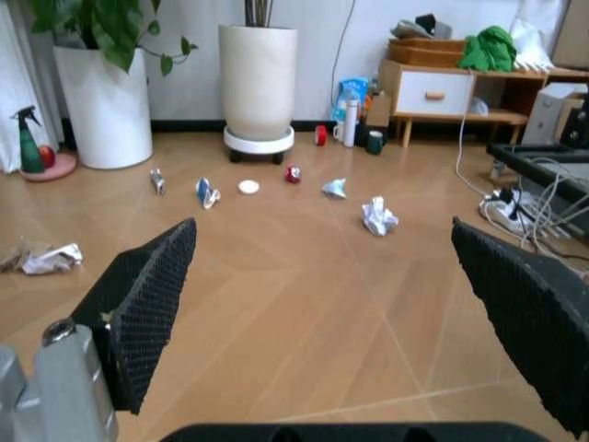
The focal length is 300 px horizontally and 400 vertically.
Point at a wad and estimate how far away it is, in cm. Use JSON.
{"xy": [378, 216], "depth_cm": 110.8}
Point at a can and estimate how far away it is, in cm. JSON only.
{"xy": [293, 174], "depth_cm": 137.5}
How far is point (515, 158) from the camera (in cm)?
135.7
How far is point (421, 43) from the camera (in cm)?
165.2
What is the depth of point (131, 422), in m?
0.576
